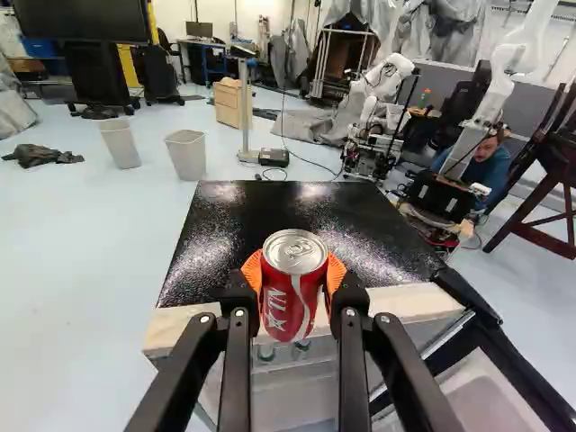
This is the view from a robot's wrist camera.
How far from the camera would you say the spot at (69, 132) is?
256 centimetres
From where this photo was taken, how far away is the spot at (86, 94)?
304 centimetres
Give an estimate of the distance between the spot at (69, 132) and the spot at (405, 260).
388 centimetres
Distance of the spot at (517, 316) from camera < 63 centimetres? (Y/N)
N
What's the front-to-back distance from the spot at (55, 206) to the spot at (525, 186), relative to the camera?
105 centimetres
